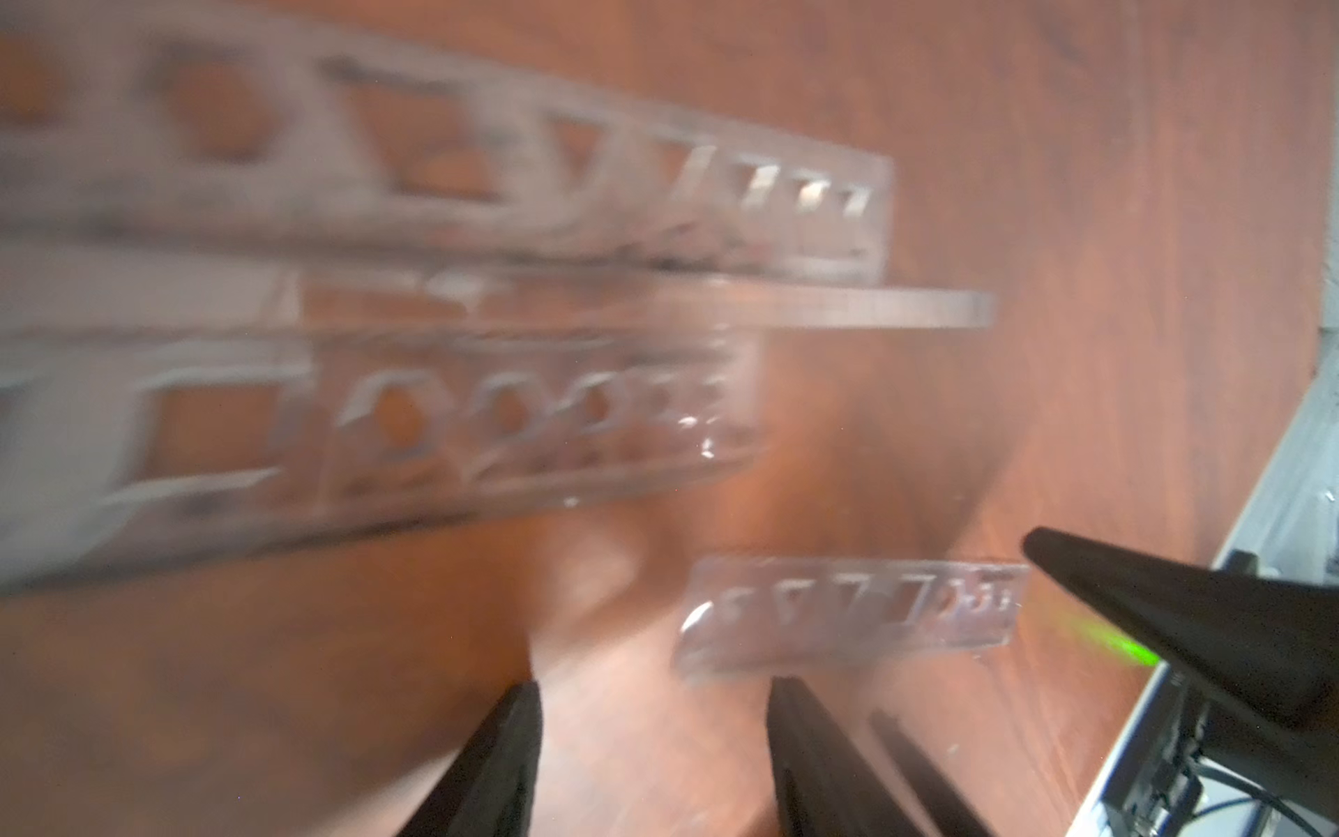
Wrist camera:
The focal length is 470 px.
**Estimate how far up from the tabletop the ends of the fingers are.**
The drop is 1.6 cm.

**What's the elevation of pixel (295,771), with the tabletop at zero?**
Its height is 0.0 cm.

